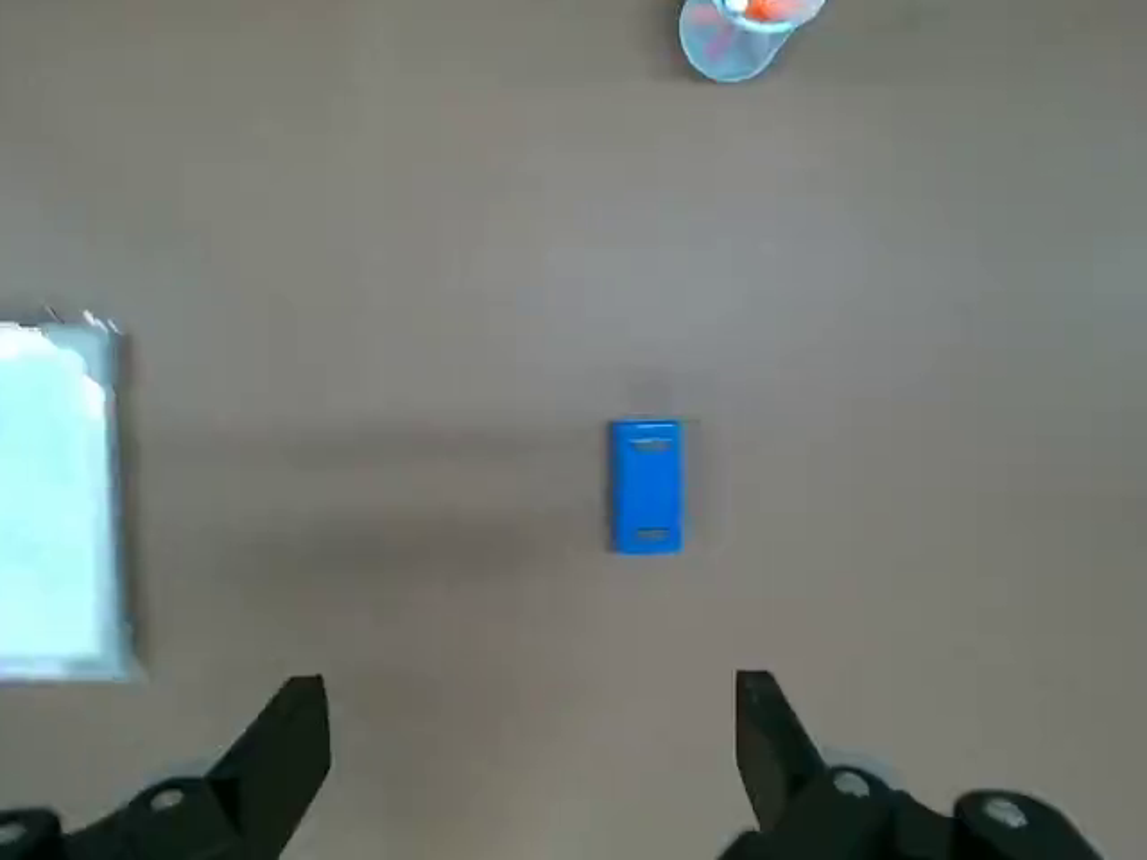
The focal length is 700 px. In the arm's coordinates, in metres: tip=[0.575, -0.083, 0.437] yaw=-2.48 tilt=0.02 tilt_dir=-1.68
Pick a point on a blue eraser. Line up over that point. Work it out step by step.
Blue eraser: at (647, 486)
Where the gripper would land: (559, 447)
Gap right in the image ≈ 0.070 m
Gap up in the image ≈ -0.028 m
Image right, in the arm's axes = (cos(yaw), sin(yaw)) = (cos(-2.48), sin(-2.48)) = (-0.789, -0.614)
Image up, in the arm's axes = (-sin(yaw), cos(yaw)) = (0.614, -0.789)
Move = gap right × image right + gap up × image up = 0.070 × (-0.789, -0.614) + (-0.028) × (0.614, -0.789) = (-0.072, -0.021) m
Target = tip + move = (0.575, -0.083) + (-0.072, -0.021) = (0.503, -0.104) m
Distance to move = √((-0.072)² + (-0.021)²) = 0.075 m
Lined up before the move (within 0.02 m)? 0.075 ≥ 0.02, so no
